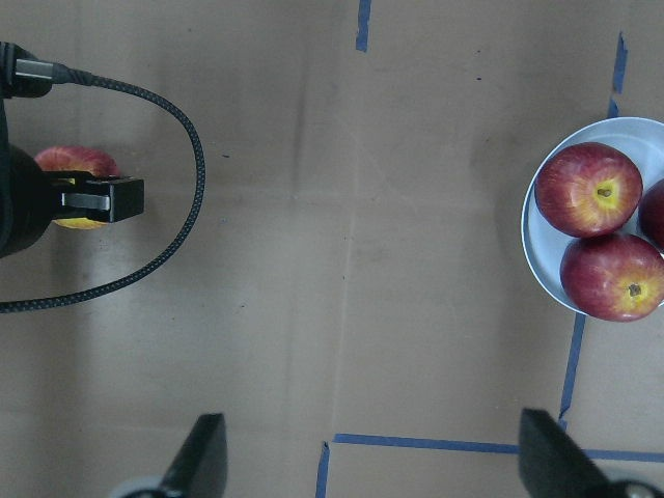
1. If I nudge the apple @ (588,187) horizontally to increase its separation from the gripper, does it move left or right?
Right
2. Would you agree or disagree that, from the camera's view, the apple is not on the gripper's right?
Disagree
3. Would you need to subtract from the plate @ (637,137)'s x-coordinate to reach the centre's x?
Yes
